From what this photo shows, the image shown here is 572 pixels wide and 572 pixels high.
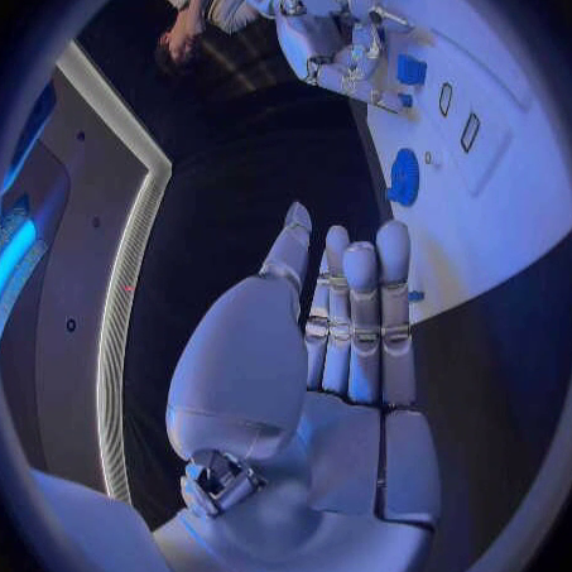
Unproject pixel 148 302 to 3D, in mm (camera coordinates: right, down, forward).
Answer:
(-1068, 96, 1083)

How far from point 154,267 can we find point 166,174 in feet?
2.887

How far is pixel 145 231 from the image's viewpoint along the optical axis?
1253 mm

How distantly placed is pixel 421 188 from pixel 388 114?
115 millimetres

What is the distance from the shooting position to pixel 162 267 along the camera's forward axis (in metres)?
1.126

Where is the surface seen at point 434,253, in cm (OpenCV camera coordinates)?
(16.4, -3.0, 14.5)

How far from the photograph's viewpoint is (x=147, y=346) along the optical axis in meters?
0.990

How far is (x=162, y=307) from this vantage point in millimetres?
1024

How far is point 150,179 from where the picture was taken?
1.311 m

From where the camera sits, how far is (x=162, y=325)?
0.989 metres

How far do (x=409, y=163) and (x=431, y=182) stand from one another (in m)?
0.037

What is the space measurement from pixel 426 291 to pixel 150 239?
1837 millimetres

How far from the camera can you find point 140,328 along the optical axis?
1045 millimetres

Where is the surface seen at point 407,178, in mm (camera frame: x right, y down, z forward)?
(144, -104, 160)

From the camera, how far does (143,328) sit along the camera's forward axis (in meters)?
1.038

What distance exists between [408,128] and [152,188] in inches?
79.26

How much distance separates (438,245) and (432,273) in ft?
0.097

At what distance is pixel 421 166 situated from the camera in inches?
5.45
